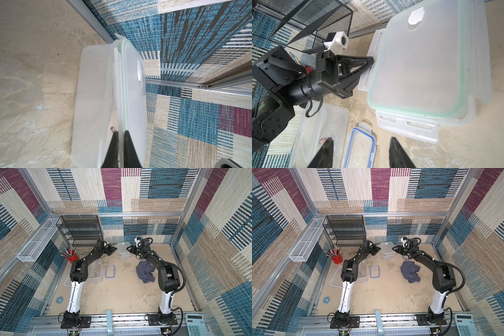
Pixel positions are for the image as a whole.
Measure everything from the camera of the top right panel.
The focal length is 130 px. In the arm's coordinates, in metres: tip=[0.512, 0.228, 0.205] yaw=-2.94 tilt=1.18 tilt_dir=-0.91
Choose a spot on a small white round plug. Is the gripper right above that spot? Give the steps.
Small white round plug: pixel (415, 16)
Going straight down, the gripper lands at: (447, 149)
Offset right in the image ~ 0.030 m (measured in the arm's xy plane; from this camera angle, the point appears left of the landing spot)
Offset up in the image ~ 0.196 m
Image right, in the arm's axes = (cos(yaw), sin(yaw)) = (cos(-2.94), sin(-2.94)) = (-0.980, -0.200)
Image up, in the arm's axes = (-sin(yaw), cos(yaw)) = (0.200, -0.980)
Move = offset right * image right + offset up * image up = 0.030 * (-0.980, -0.200) + 0.196 * (0.200, -0.980) = (0.010, -0.198) m
Target = tip + move = (0.512, 0.228) + (0.010, -0.198) = (0.522, 0.030) m
Distance to move = sqrt(0.010**2 + (-0.198)**2) = 0.198 m
Lined up (within 0.02 m)? 0.198 >= 0.02, so no
